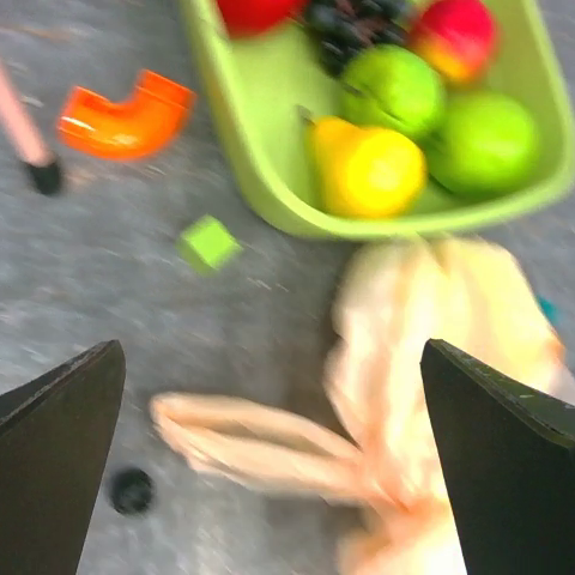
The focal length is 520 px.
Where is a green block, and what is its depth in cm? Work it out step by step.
Location: (209, 246)
Edges: (191, 227), (223, 265)
Size in pixels = sqrt((223 - 191)**2 + (265 - 227)**2) = 50 px
True size ~ 3.0 cm
Depth = focal length * true size / size in pixels = 520 * 3.0 / 50 = 31.2 cm
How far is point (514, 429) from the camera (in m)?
0.093
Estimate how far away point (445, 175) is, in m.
0.393
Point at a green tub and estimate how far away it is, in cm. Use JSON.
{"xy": [265, 78], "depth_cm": 38.4}
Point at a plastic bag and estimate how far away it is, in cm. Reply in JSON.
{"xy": [445, 290], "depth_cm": 31.7}
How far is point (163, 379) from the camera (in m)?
0.310
